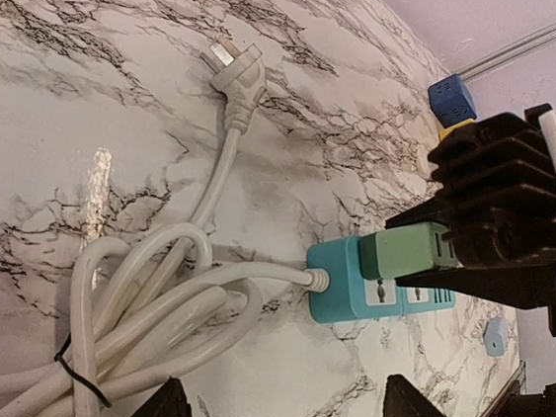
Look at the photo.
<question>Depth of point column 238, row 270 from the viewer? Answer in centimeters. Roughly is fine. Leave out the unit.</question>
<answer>14</answer>
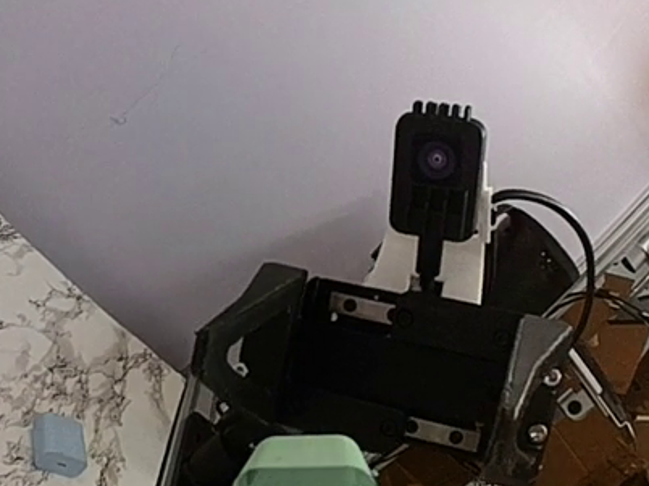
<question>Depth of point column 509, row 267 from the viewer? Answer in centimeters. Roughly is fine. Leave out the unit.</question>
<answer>28</answer>
